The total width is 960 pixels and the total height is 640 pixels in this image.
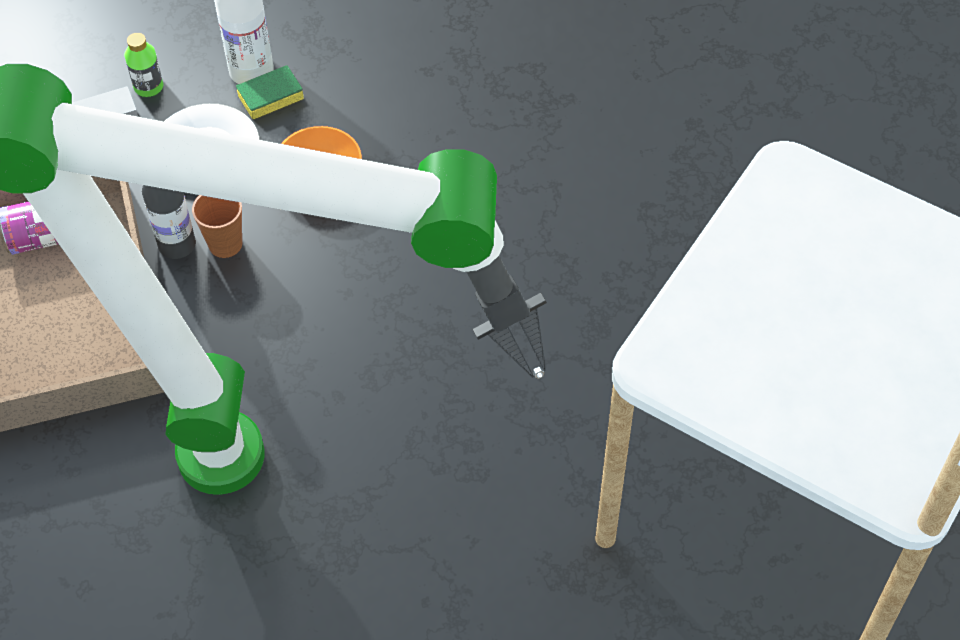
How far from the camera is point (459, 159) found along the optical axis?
188.2cm

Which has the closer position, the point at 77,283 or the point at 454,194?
the point at 454,194

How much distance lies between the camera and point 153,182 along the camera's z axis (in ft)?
5.835

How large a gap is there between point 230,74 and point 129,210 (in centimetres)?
36.3

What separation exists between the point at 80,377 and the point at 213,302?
0.755 ft

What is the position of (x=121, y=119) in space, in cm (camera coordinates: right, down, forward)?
(-38.7, -21.7, 175.8)

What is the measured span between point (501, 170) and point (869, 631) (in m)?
0.994

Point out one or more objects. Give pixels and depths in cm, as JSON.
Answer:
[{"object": "sponge", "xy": [270, 92], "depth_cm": 269.8}]

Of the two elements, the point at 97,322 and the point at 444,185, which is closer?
the point at 444,185

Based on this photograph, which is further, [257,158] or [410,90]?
[410,90]

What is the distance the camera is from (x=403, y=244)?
8.391 feet

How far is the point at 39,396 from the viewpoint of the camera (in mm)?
2332

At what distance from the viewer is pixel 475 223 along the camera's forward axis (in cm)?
184.1

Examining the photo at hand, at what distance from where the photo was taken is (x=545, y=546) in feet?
7.443

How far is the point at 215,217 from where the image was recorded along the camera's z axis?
2544mm

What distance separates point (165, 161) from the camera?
1.763 m

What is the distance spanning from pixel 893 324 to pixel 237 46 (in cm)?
124.1

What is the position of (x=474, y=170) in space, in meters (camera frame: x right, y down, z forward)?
(-0.006, -0.173, 1.881)
